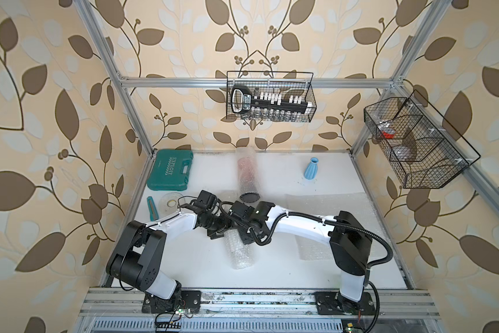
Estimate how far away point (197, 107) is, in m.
1.043
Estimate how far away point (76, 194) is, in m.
0.722
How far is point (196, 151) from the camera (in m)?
1.247
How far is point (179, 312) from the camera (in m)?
0.721
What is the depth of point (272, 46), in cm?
83.2
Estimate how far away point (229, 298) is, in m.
0.771
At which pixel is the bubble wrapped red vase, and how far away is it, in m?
(247, 160), 1.059 m
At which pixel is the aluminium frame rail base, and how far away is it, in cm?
(226, 319), 72.6 cm
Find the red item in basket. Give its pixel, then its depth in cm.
(383, 134), 82.7 cm
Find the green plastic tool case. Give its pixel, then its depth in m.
(170, 170), 1.080 m
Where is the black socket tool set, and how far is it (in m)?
(264, 105), 0.862 m
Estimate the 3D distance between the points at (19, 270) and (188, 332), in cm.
50.2
